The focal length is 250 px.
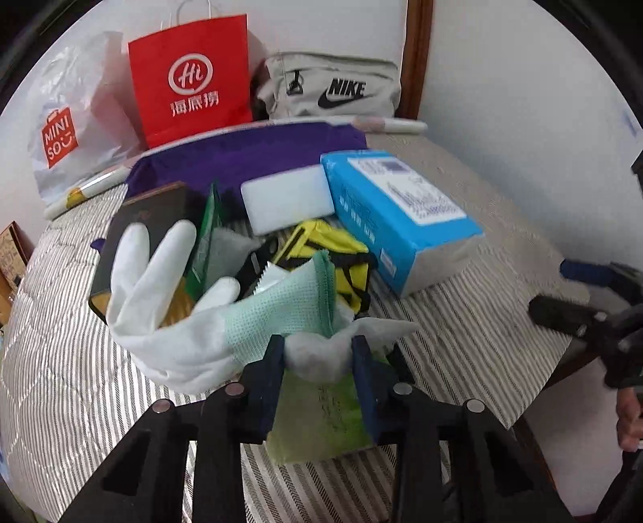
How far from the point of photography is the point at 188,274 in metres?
0.134

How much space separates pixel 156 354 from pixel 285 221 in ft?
0.519

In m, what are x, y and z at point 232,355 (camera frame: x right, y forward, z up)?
(-0.043, 0.116, -0.039)

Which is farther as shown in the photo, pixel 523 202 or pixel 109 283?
pixel 523 202

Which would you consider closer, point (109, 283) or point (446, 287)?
point (109, 283)

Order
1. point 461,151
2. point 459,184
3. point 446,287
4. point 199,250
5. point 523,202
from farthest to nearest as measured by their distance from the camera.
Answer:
point 461,151
point 523,202
point 459,184
point 446,287
point 199,250

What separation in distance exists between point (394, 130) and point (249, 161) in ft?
1.164

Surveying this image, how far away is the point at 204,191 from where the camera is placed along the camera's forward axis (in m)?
0.278

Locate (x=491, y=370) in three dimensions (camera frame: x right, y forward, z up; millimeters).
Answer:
(143, 156, -75)

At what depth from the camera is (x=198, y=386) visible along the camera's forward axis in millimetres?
117

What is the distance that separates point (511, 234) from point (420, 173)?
0.585ft

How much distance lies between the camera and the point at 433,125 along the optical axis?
0.581 metres

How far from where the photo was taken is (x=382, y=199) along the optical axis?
0.182 meters

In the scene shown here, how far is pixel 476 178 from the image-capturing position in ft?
1.275

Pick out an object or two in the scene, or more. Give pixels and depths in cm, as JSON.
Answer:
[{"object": "green packet", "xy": [322, 418], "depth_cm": 11.0}, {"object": "limp white tissue", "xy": [317, 356], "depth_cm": 10.6}]

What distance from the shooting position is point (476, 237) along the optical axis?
170mm

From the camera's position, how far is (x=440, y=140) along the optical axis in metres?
0.587

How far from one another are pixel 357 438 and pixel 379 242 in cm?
14.1
